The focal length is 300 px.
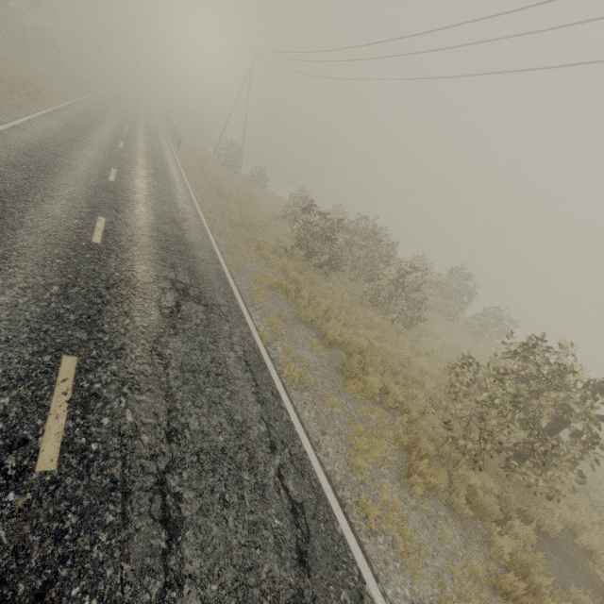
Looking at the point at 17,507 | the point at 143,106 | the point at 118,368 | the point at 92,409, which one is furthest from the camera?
the point at 143,106

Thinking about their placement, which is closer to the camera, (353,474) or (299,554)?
(299,554)

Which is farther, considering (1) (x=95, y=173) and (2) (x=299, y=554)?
(1) (x=95, y=173)

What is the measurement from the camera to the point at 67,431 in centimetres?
360

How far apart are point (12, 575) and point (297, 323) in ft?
25.3

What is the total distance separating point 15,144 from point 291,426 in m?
13.2

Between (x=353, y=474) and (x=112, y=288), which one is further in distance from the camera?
(x=112, y=288)

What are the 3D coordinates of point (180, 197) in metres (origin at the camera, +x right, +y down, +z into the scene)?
(-5.87, -5.05, 14.62)

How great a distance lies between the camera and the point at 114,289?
6266 millimetres

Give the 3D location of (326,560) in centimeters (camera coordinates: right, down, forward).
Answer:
(31, 331, 387)

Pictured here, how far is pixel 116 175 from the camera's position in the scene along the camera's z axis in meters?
12.6

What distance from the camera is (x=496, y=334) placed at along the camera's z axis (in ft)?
64.4

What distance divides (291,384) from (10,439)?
4603mm

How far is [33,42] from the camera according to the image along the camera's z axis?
33.3m

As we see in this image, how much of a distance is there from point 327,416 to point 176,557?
12.8 feet

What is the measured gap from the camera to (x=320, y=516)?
14.2ft

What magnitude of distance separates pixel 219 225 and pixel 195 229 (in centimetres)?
289

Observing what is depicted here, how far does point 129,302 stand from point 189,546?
4.54 m

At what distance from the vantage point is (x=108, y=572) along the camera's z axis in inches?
110

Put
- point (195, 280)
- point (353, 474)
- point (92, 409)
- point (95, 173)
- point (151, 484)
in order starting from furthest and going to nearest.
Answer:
1. point (95, 173)
2. point (195, 280)
3. point (353, 474)
4. point (92, 409)
5. point (151, 484)

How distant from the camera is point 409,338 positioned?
13.4 metres
